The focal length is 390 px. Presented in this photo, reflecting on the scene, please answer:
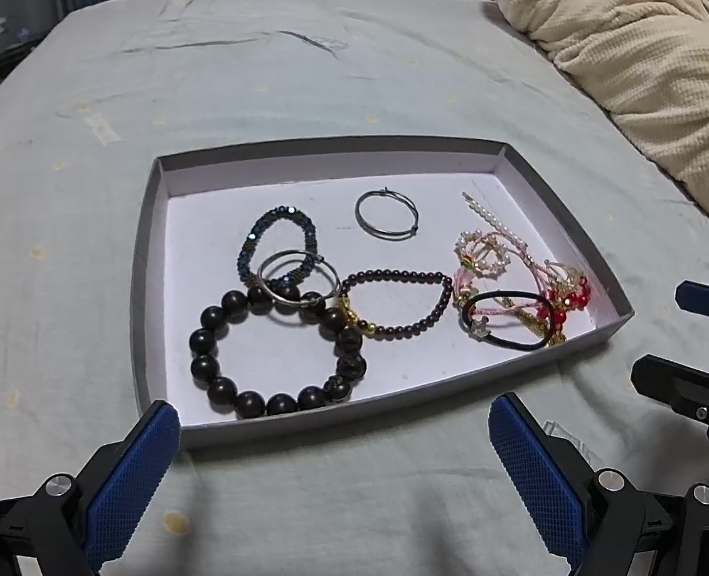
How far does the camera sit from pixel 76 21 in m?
0.528

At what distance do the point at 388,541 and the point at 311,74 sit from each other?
17.77 inches

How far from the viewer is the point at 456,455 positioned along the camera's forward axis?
0.176m

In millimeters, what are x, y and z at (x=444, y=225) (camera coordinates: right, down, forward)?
(66, -46, 276)

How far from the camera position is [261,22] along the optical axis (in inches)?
20.50

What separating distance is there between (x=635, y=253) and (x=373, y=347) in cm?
29.2

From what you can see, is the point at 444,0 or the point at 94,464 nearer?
the point at 94,464

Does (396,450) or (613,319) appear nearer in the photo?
(396,450)

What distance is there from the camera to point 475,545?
5.81 inches

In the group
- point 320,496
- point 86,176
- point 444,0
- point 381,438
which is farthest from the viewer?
point 444,0

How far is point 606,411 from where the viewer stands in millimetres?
205

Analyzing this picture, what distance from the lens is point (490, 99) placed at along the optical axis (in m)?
0.434

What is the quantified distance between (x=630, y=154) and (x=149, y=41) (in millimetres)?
776

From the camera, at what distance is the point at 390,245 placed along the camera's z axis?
0.256 meters

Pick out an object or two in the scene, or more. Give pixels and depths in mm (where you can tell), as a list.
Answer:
- bedsheet (41, 206): 233 mm
- grey tray (145, 281): 179 mm
- small dark maroon bead bracelet (394, 303)
- large black bead bracelet (272, 359)
- thin silver hoop (296, 286)
- dark blue beaded bracelet (276, 247)

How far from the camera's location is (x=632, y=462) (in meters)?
0.184

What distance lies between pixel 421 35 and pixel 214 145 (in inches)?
18.46

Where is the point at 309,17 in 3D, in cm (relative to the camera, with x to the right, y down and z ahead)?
(-7.4, -48.2, 56.4)
